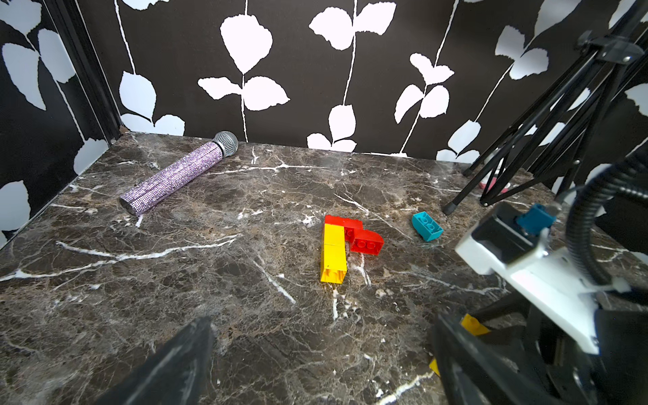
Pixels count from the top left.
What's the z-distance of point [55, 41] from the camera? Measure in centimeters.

39.2 centimeters

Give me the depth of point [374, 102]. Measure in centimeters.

56.9 centimeters

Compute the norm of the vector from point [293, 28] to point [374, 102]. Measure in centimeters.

23.9 centimeters

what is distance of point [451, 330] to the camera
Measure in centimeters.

8.3 centimeters

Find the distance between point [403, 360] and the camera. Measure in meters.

0.267 meters

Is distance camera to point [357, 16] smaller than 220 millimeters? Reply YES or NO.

NO

